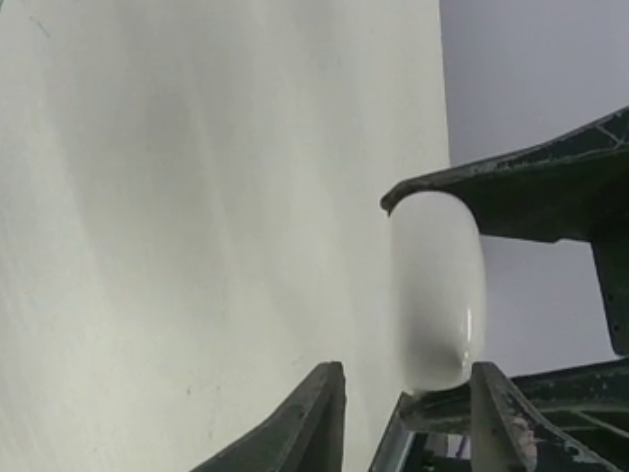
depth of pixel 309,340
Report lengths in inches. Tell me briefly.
The range from the camera to pixel 309,340 is 14.2 inches.
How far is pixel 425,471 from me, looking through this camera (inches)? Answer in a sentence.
In this image, the depth of pixel 425,471 is roughly 20.8 inches.
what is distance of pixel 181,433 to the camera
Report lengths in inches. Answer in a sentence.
The distance from the camera to pixel 181,433 comes out to 9.9 inches.
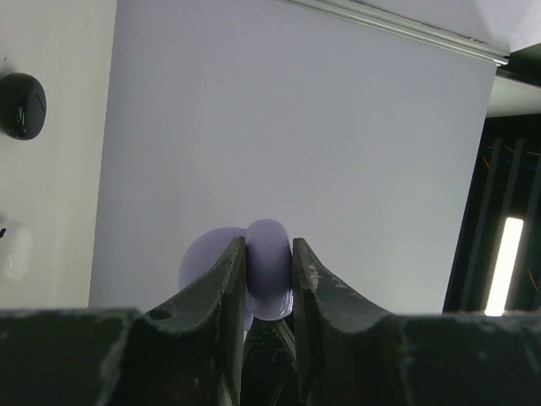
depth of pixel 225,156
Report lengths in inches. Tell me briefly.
The range from the camera to pixel 225,156 is 29.6 inches.
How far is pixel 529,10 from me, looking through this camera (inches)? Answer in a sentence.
In this image, the depth of pixel 529,10 is roughly 27.0 inches.
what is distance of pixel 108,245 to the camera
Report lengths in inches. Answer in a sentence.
The distance from the camera to pixel 108,245 comes out to 28.3 inches.
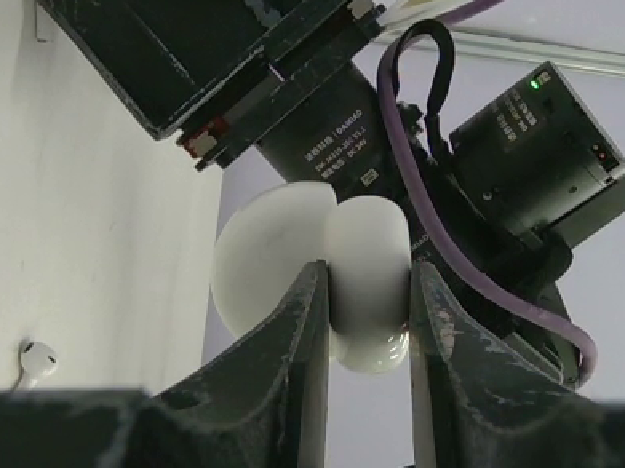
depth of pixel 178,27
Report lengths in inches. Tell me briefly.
The range from the camera to pixel 178,27 is 9.2 inches.
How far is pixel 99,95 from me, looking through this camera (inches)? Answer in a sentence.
In this image, the depth of pixel 99,95 is roughly 13.4 inches.
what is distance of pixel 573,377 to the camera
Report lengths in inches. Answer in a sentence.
The distance from the camera to pixel 573,377 comes out to 11.2 inches.
